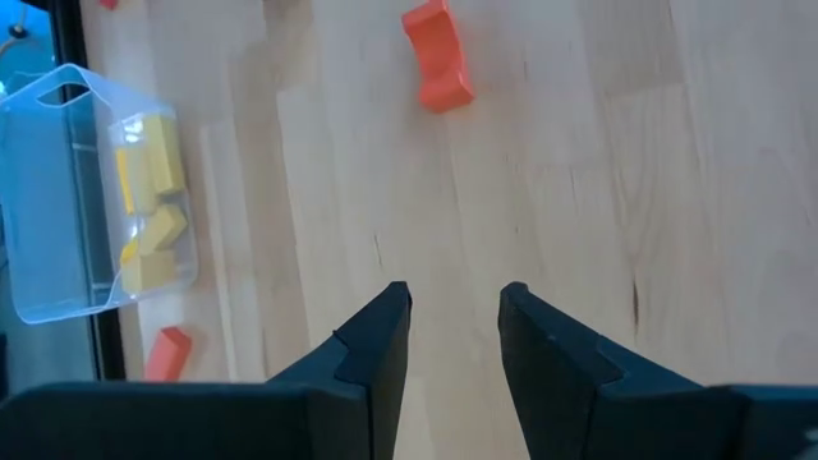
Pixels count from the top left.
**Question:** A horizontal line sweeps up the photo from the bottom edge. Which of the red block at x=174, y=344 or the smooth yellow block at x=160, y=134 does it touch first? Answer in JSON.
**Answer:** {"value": "the red block"}

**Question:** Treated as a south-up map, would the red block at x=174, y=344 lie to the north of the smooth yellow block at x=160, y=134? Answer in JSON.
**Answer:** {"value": "yes"}

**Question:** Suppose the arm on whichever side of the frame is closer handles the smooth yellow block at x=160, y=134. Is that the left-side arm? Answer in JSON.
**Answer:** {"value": "yes"}

